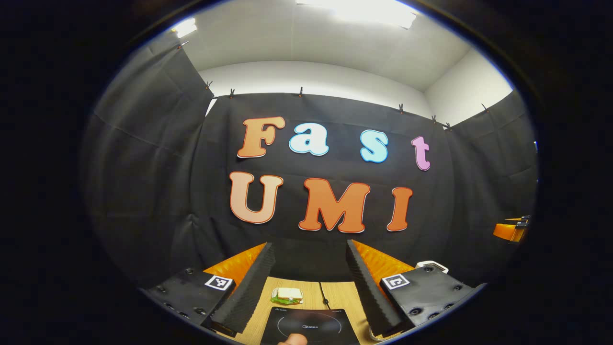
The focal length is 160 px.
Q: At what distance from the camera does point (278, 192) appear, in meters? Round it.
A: Roughly 0.80 meters.
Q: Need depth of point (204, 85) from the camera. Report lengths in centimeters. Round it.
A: Roughly 82 centimeters.
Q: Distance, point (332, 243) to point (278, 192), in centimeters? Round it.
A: Roughly 42 centimeters.
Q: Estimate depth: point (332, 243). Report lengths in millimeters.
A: Roughly 722 millimeters.
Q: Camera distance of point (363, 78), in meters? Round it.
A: Roughly 1.91 meters.
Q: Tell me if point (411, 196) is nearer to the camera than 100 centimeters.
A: Yep.
